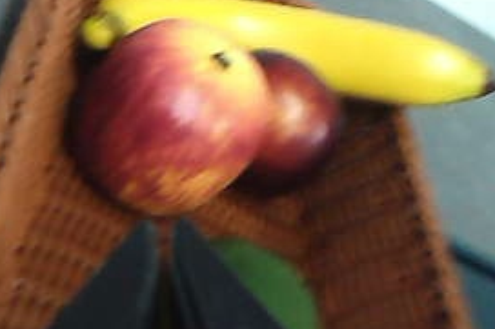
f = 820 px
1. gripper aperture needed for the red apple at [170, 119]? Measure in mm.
68 millimetres
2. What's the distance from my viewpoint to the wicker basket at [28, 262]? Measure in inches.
11.1 inches
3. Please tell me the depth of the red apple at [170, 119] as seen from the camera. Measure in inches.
11.6 inches
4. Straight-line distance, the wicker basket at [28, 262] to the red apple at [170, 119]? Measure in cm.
6.9 centimetres
